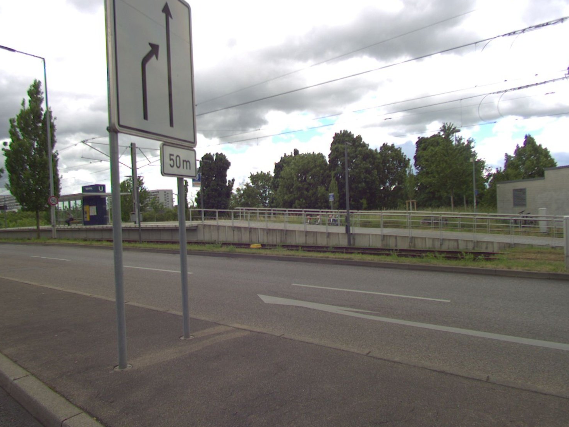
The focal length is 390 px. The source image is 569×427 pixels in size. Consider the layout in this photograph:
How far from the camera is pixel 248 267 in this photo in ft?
35.5

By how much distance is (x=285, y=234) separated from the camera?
20.2 meters

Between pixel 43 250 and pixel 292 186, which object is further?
pixel 292 186

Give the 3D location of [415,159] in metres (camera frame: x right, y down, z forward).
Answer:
(14.05, -5.74, 43.31)

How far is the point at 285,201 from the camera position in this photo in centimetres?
4503

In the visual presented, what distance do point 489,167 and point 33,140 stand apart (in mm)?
35512

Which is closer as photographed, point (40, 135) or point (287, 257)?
point (287, 257)

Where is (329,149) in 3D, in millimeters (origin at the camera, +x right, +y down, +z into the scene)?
(5468, -7695, 48288)

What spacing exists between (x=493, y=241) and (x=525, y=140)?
34.6m

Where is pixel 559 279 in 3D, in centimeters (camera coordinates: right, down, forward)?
(568, 133, 857)

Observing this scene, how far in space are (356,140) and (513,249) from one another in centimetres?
3351

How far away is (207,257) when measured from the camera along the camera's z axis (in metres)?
13.7

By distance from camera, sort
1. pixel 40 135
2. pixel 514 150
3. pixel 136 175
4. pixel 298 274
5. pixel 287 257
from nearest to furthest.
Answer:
pixel 298 274, pixel 287 257, pixel 40 135, pixel 136 175, pixel 514 150

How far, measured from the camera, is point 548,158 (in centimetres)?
4215

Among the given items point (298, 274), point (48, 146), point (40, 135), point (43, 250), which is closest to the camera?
point (298, 274)

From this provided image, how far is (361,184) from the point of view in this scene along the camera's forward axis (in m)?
43.6

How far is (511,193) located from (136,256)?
92.9ft

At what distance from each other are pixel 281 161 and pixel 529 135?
90.6 ft

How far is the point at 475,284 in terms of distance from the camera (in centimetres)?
791

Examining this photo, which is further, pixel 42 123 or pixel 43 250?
pixel 42 123

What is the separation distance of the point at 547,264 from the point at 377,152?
37260mm

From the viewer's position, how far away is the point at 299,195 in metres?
43.6

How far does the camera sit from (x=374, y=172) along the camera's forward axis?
4413 cm
